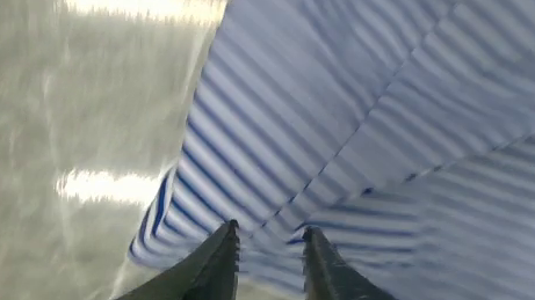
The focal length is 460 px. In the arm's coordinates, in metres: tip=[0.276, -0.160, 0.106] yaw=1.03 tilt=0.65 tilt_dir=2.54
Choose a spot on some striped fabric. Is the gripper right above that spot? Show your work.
Striped fabric: at (431, 86)
Where the gripper would land: (270, 189)
Gap right in the picture ≈ 0.079 m
Gap up in the picture ≈ 0.046 m
Picture right, in the arm's axes = (cos(yaw), sin(yaw)) = (cos(1.03), sin(1.03)) = (0.515, 0.857)
Picture up, in the arm's axes = (-sin(yaw), cos(yaw)) = (-0.857, 0.515)
Move = gap right × picture right + gap up × picture up = 0.079 × (0.515, 0.857) + 0.046 × (-0.857, 0.515) = (0.001, 0.091) m
Target = tip + move = (0.276, -0.160) + (0.001, 0.091) = (0.277, -0.069) m
Distance to move = √(0.001² + 0.091²) = 0.091 m
Lined up (within 0.02 m)? 0.091 ≥ 0.02, so no
